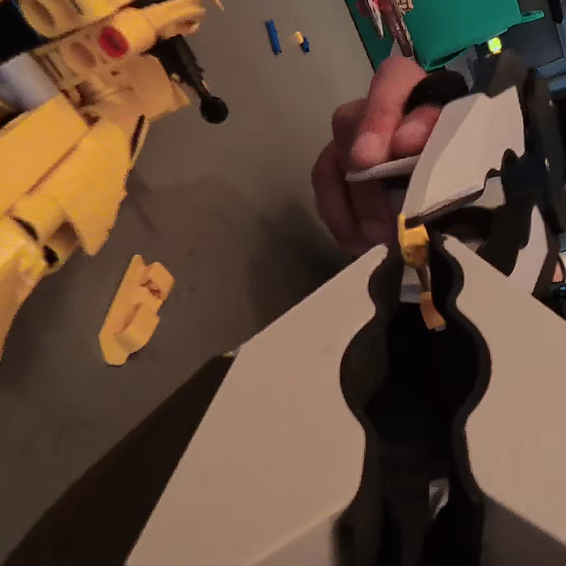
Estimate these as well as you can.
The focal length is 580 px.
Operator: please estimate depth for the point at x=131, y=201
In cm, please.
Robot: 21.4
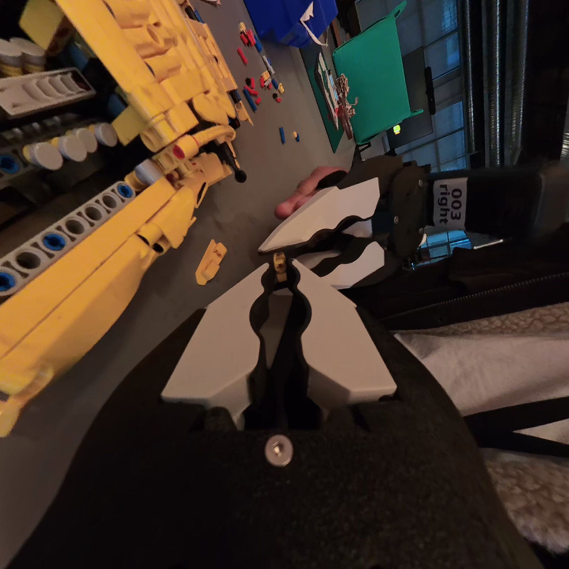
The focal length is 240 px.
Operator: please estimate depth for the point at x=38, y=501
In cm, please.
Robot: 8.6
